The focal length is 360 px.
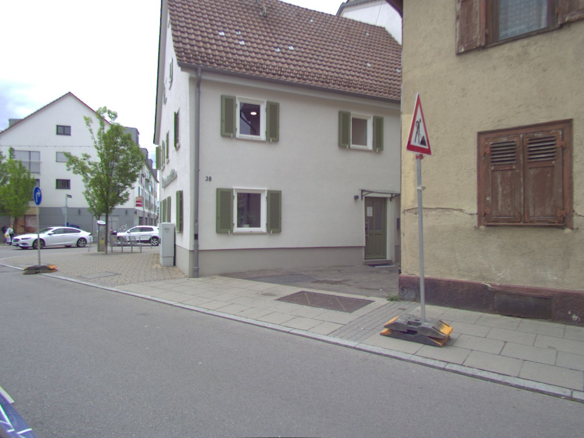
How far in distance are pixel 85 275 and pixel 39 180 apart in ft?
107

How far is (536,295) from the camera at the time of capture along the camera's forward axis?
5.29 metres

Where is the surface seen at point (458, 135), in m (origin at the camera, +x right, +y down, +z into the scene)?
(2.70, -1.32, 5.96)

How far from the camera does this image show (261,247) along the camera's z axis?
10190 millimetres

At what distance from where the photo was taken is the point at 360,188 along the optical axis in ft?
38.5

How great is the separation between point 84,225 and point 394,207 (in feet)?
120

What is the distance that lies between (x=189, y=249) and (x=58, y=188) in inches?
1417

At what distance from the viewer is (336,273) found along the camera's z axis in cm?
1070

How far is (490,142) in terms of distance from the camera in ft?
18.6

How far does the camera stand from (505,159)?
5.55 metres

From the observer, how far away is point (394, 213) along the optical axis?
485 inches

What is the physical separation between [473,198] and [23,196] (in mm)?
34718

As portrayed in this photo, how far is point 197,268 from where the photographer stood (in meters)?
9.38

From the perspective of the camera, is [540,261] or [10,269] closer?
[540,261]

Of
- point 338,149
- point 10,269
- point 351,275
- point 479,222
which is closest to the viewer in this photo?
point 479,222

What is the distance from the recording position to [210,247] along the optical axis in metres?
9.60

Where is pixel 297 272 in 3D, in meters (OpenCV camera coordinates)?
(0.15, 1.53, 10.73)

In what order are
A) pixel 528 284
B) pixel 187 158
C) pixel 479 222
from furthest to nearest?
1. pixel 187 158
2. pixel 479 222
3. pixel 528 284

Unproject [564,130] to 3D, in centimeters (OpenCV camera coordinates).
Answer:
(377, -119, 513)

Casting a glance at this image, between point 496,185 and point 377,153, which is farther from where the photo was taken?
point 377,153

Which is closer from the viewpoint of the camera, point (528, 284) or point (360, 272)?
point (528, 284)

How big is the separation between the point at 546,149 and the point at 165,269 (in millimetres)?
10472

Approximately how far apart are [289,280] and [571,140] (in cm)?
644
